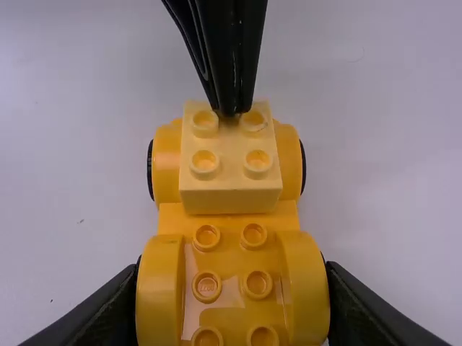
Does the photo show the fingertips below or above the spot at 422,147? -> The fingertips appear below the spot at 422,147 in the photo.
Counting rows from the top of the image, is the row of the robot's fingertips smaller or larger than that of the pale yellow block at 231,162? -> The row number is larger for the robot's fingertips.
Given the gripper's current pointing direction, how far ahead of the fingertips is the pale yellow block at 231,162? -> Around 1.2 centimeters forward.
